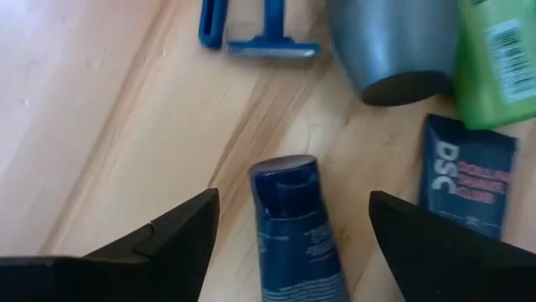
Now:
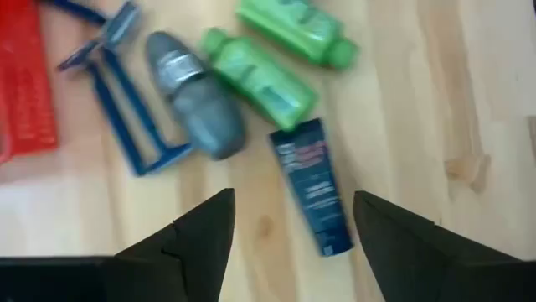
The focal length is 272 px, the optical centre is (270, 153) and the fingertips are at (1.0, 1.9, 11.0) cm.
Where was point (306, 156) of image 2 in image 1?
[474, 182]
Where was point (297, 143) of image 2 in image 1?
[466, 154]
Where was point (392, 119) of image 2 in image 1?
out of view
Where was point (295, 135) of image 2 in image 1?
[467, 139]
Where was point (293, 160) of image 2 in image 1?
[451, 175]
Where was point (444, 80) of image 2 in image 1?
out of view
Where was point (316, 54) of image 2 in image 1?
out of view
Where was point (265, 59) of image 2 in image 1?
out of view
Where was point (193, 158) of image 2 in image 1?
[304, 69]
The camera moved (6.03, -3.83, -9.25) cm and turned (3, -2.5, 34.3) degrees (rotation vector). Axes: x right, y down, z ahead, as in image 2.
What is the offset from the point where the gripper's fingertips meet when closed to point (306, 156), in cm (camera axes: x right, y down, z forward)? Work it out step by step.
Match in image 1: (474, 182)
Lens distortion: small
Corrected for the turn = (474, 182) rotated by (-3, 2.5, -34.3) degrees = (476, 69)
Disparity in x = 476 - 306 = 170 px
Pixels from centre = 476 - 270 = 206 px
Depth = (focal length * move right - pixels from centre * move ahead) / disparity = (272 * 6.03 - 206 * (-9.25)) / 170 = (1640.16 - (-1905.5)) / 170 = 3545.66 / 170 = 20.9 cm
Right of the camera = (x - centre x) * depth / focal length = (306 - 270) * 20.9 / 272 = 2.8 cm
Down from the camera = (y - centre y) * depth / focal length = (156 - 153) * 20.9 / 272 = 0.2 cm
Offset = (right, down, depth) - fingertips = (2.8, 0.2, 20.9) - (1.0, 1.9, 11.0) = (1.8, -1.7, 9.9) cm
Between the fingers? no
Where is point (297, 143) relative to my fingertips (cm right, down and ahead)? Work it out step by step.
Match in image 1: (466, 154)
Lens distortion: small
Corrected for the turn = (466, 154) rotated by (-3, 2.5, -34.3) degrees = (451, 51)
Disparity in x = 451 - 297 = 154 px
Pixels from centre = 451 - 270 = 181 px
Depth = (focal length * move right - pixels from centre * move ahead) / disparity = (272 * 6.03 - 181 * (-9.25)) / 154 = (1640.16 - (-1674.25)) / 154 = 3314.41 / 154 = 21.5 cm
Right of the camera = (x - centre x) * depth / focal length = (297 - 270) * 21.5 / 272 = 2.1 cm
Down from the camera = (y - centre y) * depth / focal length = (143 - 153) * 21.5 / 272 = -0.8 cm
Offset = (right, down, depth) - fingertips = (2.1, -0.8, 21.5) - (1.0, 1.9, 11.0) = (1.1, -2.7, 10.5) cm
Between the fingers? no
